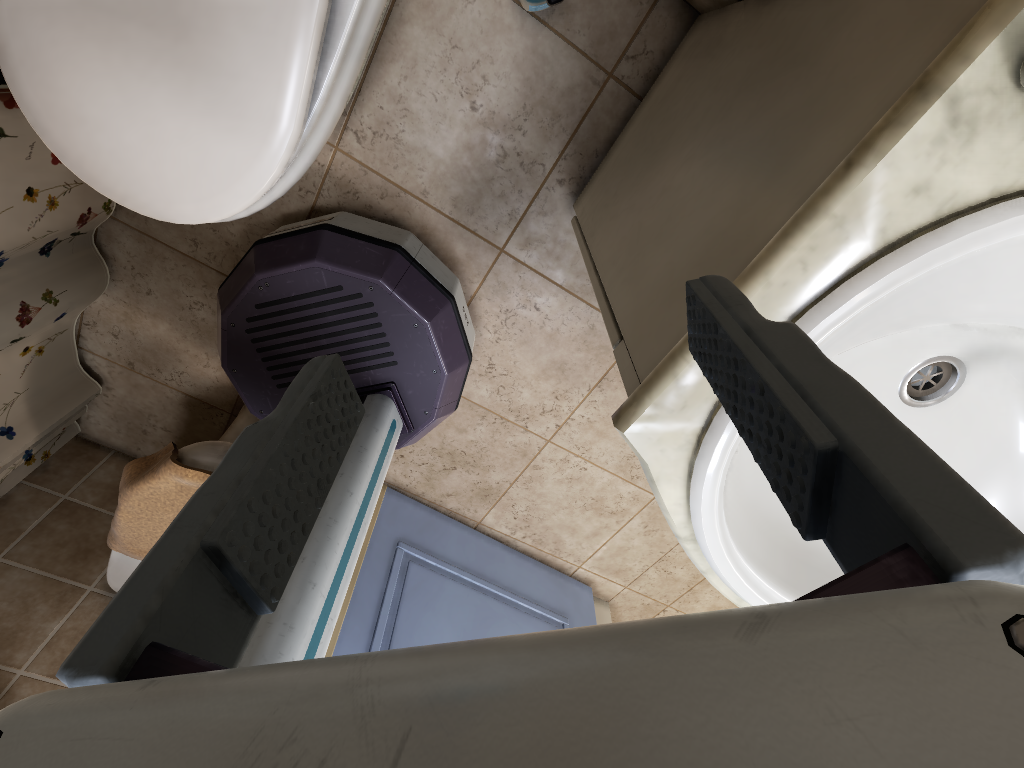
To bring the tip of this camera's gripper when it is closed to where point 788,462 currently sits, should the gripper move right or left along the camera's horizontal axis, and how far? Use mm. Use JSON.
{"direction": "right", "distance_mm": 47}

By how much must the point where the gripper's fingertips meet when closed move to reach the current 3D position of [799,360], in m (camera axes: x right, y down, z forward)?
(0.053, 0.006, -0.055)

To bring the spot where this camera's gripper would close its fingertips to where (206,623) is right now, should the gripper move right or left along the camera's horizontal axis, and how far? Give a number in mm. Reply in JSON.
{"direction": "left", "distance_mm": 53}

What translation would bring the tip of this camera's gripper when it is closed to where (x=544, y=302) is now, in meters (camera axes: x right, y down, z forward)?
(0.079, -0.189, 1.066)

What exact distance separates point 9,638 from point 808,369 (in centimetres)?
159.3

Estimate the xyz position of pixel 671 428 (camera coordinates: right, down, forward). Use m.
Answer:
(0.133, 0.037, 0.414)

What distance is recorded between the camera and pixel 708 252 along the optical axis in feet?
1.535

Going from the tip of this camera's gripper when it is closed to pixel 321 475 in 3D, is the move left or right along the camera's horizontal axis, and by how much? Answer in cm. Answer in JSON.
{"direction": "left", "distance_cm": 4.8}

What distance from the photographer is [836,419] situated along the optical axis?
76 mm

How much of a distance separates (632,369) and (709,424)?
0.106m

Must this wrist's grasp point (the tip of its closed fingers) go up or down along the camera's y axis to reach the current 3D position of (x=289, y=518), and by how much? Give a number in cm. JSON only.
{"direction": "down", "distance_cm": 3.9}

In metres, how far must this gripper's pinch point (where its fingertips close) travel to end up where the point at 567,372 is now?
1.179

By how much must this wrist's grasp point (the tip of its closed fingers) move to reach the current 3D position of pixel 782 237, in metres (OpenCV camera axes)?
(0.187, -0.091, 0.197)

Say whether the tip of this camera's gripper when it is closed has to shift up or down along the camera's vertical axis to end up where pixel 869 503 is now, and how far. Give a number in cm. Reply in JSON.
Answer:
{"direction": "down", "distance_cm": 2.6}

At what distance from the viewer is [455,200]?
108.8cm

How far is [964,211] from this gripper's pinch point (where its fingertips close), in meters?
0.353

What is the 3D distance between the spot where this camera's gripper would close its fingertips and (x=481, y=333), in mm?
1122

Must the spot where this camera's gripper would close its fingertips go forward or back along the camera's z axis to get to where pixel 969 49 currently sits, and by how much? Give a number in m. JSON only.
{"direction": "forward", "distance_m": 0.132}

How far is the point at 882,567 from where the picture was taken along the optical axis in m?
0.059

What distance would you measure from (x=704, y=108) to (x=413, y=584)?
48.92 inches
